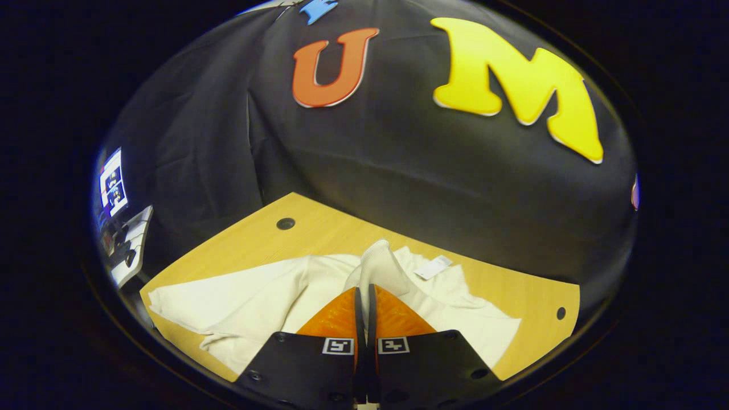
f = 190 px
Question: Which one's nearer, the white tag @ (433, 267) or the surface at (382, 335)?
Answer: The surface at (382, 335).

Question: Can you tell how far the table @ (319, 233) is from the camera?
Answer: 0.474 m.

Question: what depth is the surface at (493, 193) at
Answer: 0.292 m.

Question: Length of the straight line joining the table @ (319, 233) and the white tag @ (433, 267)?
Answer: 0.303 m.

Question: Can you estimate how far the surface at (493, 193) is from the surface at (365, 90)?
Answer: 0.364 m.

